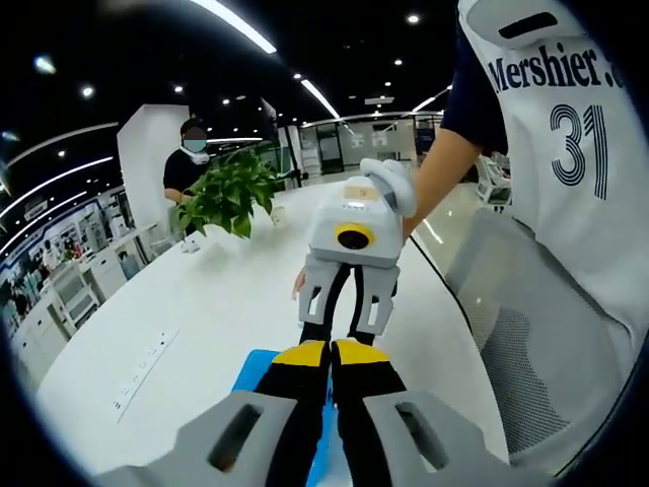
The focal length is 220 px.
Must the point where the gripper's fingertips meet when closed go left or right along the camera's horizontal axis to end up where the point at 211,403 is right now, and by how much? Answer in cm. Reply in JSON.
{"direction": "left", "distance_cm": 17.7}

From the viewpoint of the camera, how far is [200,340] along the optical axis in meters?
0.344

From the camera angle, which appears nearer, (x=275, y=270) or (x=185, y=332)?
(x=185, y=332)

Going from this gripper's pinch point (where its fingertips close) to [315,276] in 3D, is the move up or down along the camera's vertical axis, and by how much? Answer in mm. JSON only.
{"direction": "up", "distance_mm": 30}

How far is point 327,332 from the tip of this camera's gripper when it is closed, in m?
0.065

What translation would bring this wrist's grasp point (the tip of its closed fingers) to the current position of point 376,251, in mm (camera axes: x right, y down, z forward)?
(35, -54, 52)

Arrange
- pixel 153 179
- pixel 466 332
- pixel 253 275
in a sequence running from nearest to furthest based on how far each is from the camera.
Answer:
1. pixel 466 332
2. pixel 253 275
3. pixel 153 179

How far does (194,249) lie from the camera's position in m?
0.834

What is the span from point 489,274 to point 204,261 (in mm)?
852

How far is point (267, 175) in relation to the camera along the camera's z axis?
697 millimetres

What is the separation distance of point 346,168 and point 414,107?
2.851m

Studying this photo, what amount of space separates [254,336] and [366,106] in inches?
249.69

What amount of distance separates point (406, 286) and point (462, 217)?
9.987 feet

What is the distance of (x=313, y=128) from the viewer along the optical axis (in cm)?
552.3

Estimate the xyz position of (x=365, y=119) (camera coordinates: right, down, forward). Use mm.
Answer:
(1053, -3602, 5291)

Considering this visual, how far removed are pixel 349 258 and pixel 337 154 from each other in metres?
6.140

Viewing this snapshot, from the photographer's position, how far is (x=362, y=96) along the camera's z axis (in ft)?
14.925

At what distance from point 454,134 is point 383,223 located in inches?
9.00

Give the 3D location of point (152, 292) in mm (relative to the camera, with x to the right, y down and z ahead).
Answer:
(-599, 160, 535)

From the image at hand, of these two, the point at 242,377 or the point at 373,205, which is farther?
the point at 242,377

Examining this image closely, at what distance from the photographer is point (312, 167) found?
19.395ft

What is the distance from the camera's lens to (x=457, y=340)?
0.864 feet

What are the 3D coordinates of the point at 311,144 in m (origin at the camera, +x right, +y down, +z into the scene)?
(-0.482, -2.913, 5.690)

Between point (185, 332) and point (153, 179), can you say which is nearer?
point (185, 332)

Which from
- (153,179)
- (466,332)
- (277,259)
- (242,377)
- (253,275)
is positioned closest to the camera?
(242,377)

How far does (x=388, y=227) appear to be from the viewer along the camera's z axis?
0.510 ft

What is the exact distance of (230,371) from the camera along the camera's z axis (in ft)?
0.909
